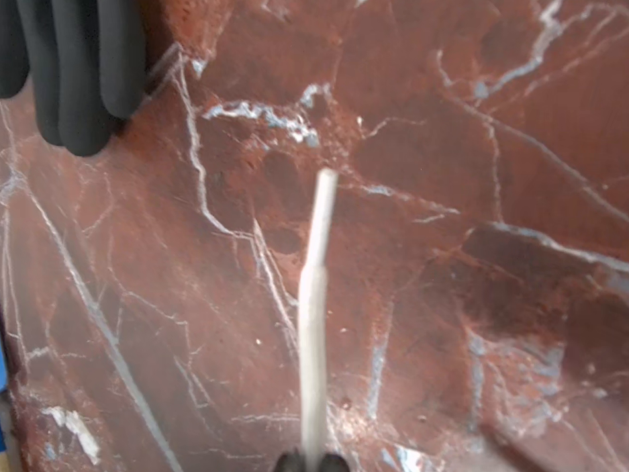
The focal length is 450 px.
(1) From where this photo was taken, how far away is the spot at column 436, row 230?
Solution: Close to 5.3 inches.
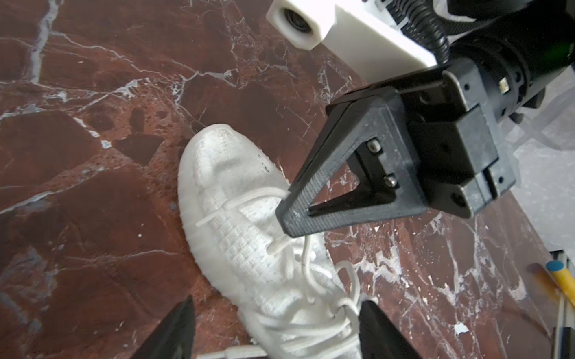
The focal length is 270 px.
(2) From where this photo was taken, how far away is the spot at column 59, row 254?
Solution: Close to 5.8 inches.
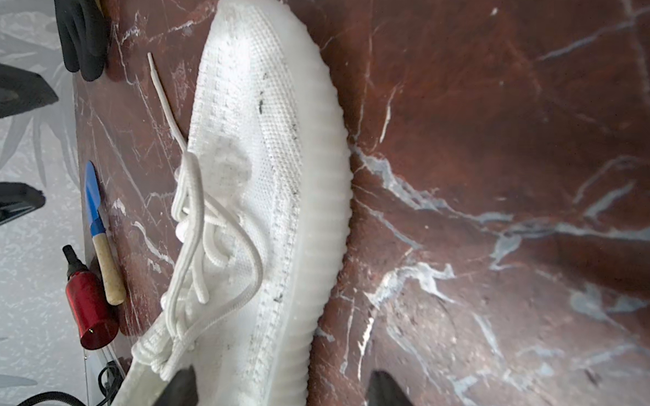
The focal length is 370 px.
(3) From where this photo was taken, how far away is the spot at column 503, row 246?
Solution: Close to 4.9 inches.
